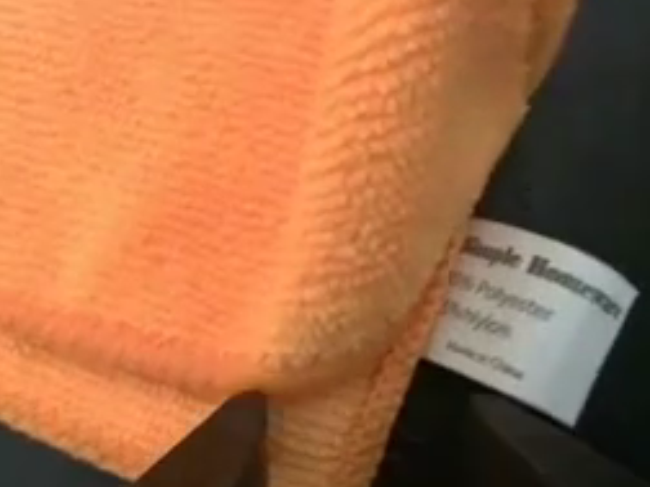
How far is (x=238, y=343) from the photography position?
0.12 meters

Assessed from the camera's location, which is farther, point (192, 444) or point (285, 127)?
point (285, 127)

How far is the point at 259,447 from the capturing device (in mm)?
89

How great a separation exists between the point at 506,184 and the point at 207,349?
0.162 feet

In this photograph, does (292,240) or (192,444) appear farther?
(292,240)

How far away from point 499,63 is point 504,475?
6.0cm

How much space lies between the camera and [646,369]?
0.12 m

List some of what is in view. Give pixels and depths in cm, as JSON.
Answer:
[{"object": "white label", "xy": [542, 320], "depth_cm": 11.7}]

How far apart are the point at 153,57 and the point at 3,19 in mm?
26

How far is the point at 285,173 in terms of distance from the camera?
120 mm

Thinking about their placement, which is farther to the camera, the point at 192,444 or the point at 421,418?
the point at 421,418

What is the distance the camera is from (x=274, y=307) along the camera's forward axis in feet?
0.38

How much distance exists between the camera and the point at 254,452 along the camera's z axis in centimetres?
8.6

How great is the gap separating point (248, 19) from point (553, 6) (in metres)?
0.04

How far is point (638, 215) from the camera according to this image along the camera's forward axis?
0.391 feet

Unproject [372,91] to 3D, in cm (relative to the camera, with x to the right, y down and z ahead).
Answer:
(0.6, -2.0, 11.5)

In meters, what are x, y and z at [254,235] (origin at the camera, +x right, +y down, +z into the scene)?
(-0.010, -0.001, 0.120)

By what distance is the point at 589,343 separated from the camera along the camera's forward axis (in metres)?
0.12
